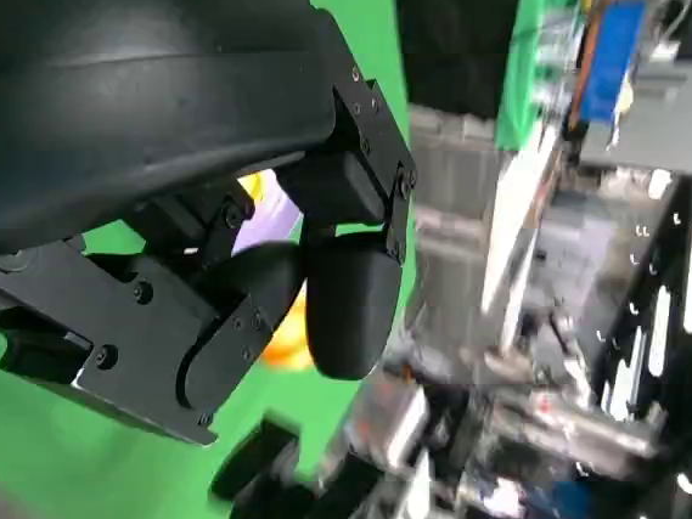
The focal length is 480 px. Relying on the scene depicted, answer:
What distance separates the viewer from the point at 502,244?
5.450 feet

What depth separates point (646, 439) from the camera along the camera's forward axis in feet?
9.26

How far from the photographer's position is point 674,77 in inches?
63.40

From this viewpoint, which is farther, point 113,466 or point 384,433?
point 384,433

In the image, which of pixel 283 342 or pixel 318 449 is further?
pixel 318 449

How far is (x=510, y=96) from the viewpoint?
1114mm

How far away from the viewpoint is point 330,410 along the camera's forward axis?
0.68 metres

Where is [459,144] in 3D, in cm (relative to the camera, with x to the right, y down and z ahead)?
(30.5, -31.3, 130.2)

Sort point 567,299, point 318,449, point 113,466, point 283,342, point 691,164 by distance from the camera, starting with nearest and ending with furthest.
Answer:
point 113,466, point 283,342, point 318,449, point 691,164, point 567,299

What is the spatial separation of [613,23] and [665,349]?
3.48 meters

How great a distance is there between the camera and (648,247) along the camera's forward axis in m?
4.10

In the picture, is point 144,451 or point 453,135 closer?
point 144,451

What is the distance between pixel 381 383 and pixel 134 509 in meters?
1.98

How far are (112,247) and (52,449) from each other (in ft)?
0.43

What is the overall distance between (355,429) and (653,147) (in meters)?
1.61

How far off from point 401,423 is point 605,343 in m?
3.05

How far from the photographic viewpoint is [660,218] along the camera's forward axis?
4012mm

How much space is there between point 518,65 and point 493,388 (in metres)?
2.21

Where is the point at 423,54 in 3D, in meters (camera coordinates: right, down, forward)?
(0.183, -0.486, 1.134)

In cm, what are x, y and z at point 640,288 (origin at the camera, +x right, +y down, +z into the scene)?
(258.1, 25.8, 417.2)

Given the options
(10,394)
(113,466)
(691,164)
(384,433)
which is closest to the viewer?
(10,394)

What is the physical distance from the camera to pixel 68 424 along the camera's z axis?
0.30 meters

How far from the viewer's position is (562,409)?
282.4cm
